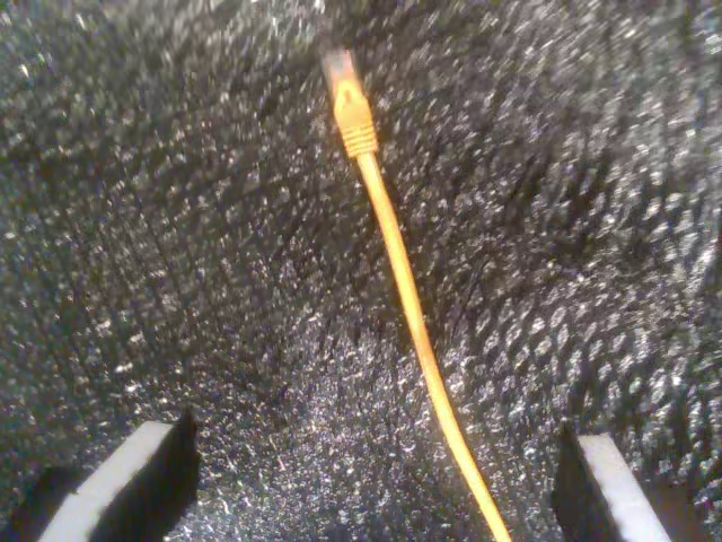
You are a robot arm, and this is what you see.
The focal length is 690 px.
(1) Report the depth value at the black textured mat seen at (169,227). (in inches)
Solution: About 10.1 in
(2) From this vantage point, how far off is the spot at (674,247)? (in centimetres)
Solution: About 25.6 cm
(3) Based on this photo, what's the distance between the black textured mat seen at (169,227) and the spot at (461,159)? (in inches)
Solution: About 4.4 in
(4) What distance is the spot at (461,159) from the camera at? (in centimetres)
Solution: About 25.4 cm
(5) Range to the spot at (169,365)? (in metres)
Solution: About 0.263 m
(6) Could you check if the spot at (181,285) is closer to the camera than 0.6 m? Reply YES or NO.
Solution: YES
